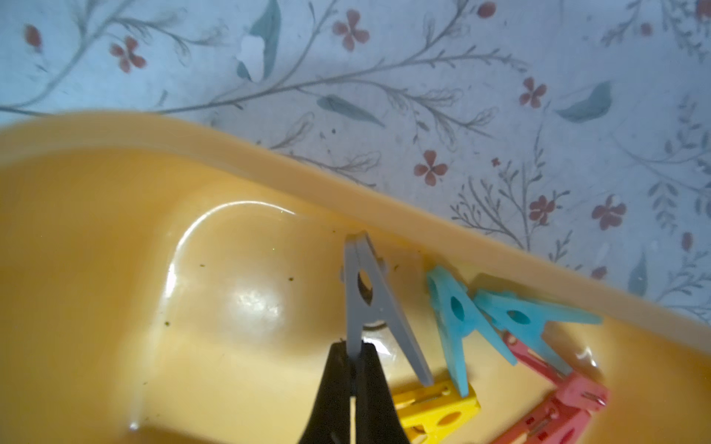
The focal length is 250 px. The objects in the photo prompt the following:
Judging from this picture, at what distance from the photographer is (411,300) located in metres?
0.12

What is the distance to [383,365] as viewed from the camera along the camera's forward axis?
0.397ft

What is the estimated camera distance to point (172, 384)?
0.11 metres

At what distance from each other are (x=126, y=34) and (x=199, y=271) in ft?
0.30

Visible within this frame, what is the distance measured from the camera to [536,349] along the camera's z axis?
112mm

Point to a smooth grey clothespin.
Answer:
(369, 303)

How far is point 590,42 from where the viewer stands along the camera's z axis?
0.365 ft

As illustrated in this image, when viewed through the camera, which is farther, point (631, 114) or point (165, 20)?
point (631, 114)

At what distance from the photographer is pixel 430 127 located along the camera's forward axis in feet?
0.36

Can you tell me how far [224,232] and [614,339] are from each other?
19.2 cm

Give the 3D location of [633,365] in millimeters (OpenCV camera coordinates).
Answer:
(135, 67, 120)

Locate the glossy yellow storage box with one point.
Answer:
(308, 173)

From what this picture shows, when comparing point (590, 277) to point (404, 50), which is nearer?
point (404, 50)

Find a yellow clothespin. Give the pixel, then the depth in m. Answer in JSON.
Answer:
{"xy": [434, 407], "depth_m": 0.113}

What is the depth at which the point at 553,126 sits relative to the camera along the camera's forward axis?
4.53 inches

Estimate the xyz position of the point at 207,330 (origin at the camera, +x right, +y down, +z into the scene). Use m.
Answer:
(-0.065, 0.048, 0.112)

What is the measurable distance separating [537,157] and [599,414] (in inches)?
5.07

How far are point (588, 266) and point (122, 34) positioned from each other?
0.755 ft

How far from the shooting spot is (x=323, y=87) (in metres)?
0.10
